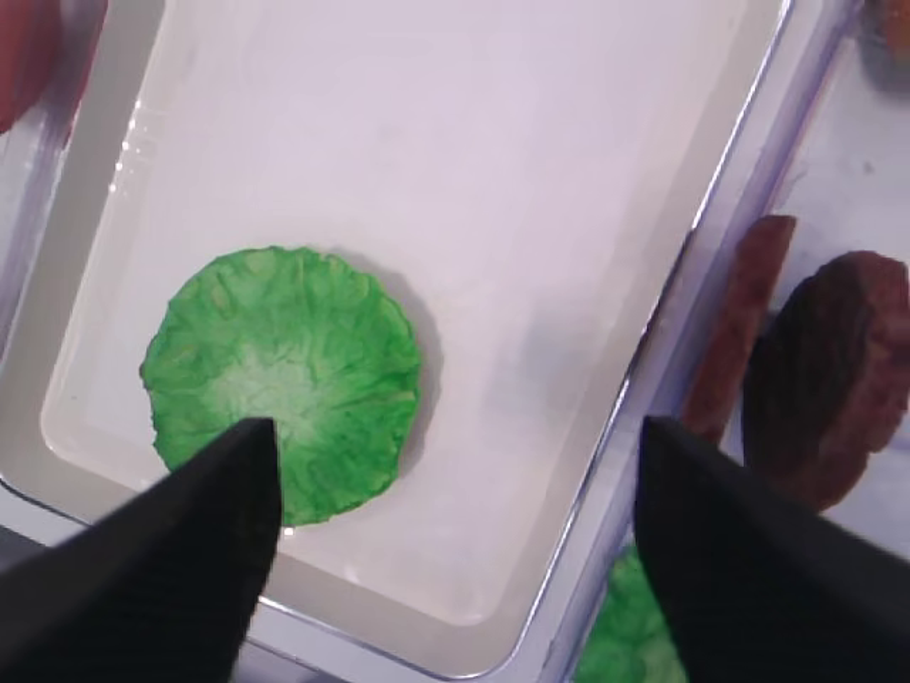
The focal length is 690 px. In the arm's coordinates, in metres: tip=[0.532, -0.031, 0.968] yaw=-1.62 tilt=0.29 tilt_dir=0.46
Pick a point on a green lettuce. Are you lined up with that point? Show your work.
Green lettuce: at (286, 335)
Spot straight below the gripper: (514, 327)
Error right in the image ≈ -0.094 m
Error up in the image ≈ -0.004 m
Image right, in the arm's axes = (cos(yaw), sin(yaw)) = (cos(-1.62), sin(-1.62)) = (-0.049, -0.999)
Image up, in the arm's axes = (-sin(yaw), cos(yaw)) = (0.999, -0.049)
Move = error right × image right + error up × image up = -0.094 × (-0.049, -0.999) + (-0.004) × (0.999, -0.049) = (0.001, 0.094) m
Goal = tip + move = (0.532, -0.031) + (0.001, 0.094) = (0.533, 0.063) m
Distance to move = √(0.001² + 0.094²) = 0.094 m
Lined up (within 0.02 m)? 0.094 ≥ 0.02, so no
